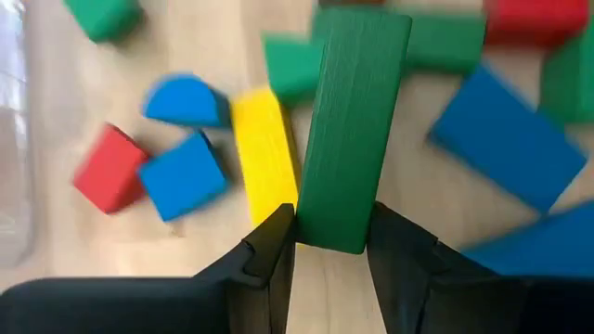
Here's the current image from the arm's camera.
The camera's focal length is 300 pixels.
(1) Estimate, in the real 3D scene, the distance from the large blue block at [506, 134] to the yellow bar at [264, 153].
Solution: Around 9.7 cm, point to point.
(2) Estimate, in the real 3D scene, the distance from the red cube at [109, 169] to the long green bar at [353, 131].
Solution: Around 12.6 cm, point to point.
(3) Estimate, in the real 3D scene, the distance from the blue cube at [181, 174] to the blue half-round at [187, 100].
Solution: Around 3.4 cm, point to point.
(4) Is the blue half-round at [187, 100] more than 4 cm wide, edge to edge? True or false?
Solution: False.
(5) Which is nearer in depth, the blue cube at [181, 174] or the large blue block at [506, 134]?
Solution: Going with the large blue block.
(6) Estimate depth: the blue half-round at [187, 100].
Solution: Its depth is about 13.3 cm.
